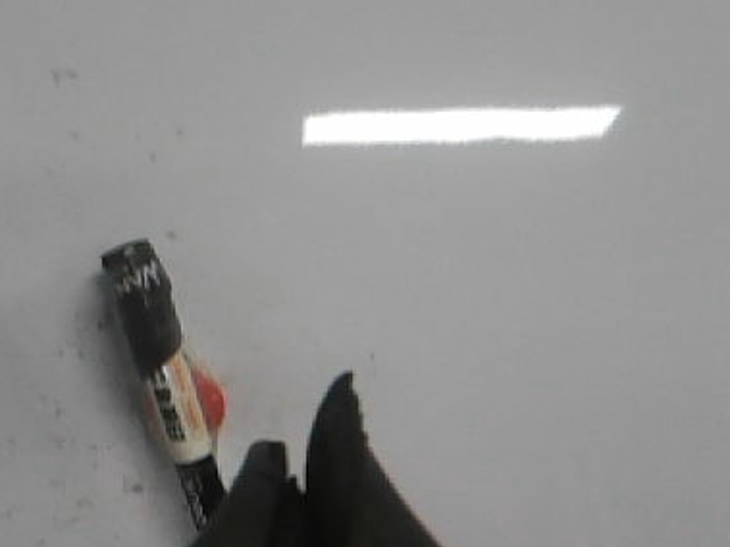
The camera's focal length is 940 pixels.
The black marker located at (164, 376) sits 327 mm from the camera.
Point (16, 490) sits 353 mm from the camera.
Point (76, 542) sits 359 mm from the camera.
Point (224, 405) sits 358 mm from the camera.
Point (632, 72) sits 361 mm from the camera.
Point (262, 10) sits 341 mm from the camera.
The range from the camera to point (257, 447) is 123 mm.
